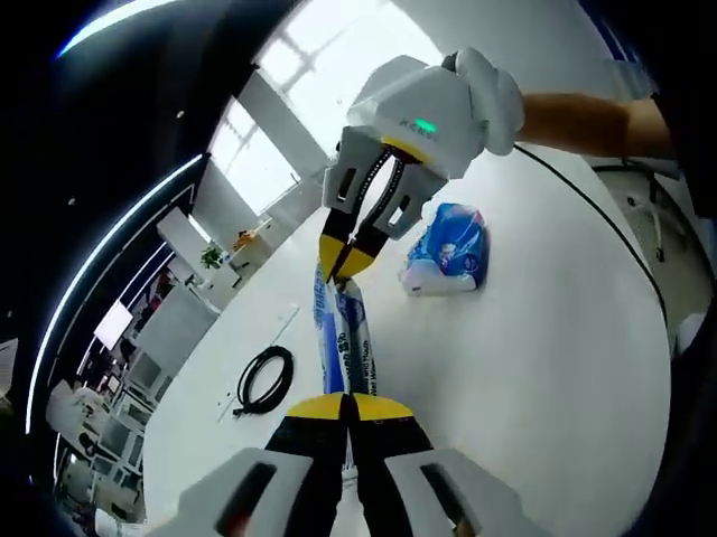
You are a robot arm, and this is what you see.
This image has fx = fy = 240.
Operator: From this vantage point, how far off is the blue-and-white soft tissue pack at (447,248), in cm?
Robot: Around 27 centimeters.
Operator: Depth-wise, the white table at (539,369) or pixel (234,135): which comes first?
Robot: The white table at (539,369) is closer.
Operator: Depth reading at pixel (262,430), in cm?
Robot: It's 27 centimeters away.
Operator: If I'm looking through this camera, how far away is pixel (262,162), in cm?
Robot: Pixel (262,162) sits about 316 centimeters away.
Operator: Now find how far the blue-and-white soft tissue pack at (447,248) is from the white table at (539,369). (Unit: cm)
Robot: roughly 18 centimeters
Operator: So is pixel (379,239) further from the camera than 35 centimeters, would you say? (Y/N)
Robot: N.
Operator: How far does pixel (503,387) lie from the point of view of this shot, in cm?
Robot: About 15 centimeters.
